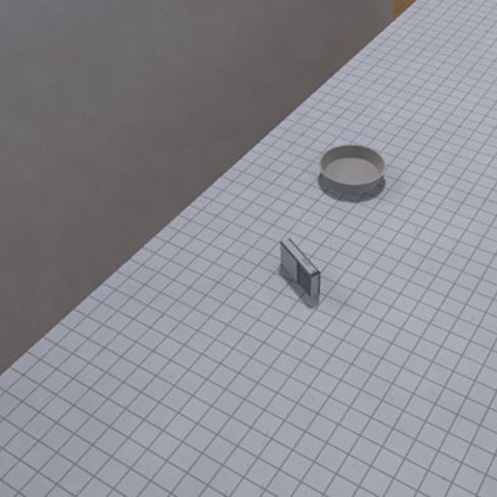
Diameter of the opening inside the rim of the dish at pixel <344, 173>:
0.066 m
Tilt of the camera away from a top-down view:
47°
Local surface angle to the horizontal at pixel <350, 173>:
0°
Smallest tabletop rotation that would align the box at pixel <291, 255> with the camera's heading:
27°
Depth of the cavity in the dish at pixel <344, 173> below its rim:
0.013 m
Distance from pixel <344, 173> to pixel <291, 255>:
0.159 m
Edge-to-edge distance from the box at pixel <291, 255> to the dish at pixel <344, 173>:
0.105 m
